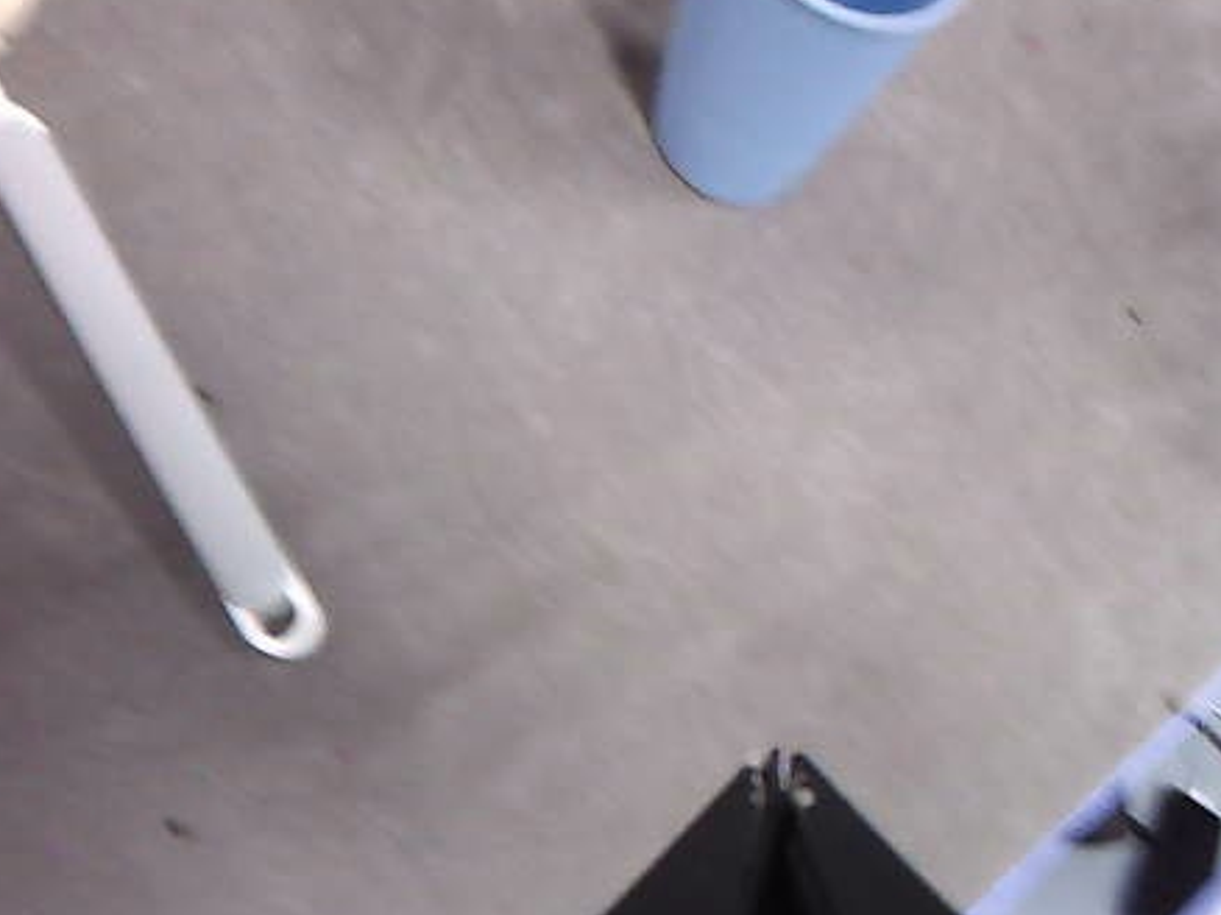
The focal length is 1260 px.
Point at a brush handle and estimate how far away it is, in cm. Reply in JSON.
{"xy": [266, 595], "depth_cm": 34.1}
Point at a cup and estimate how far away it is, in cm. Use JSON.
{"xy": [748, 40], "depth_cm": 38.8}
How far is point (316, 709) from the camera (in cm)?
34.6
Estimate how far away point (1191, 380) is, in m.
0.52
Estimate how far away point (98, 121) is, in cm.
38.8
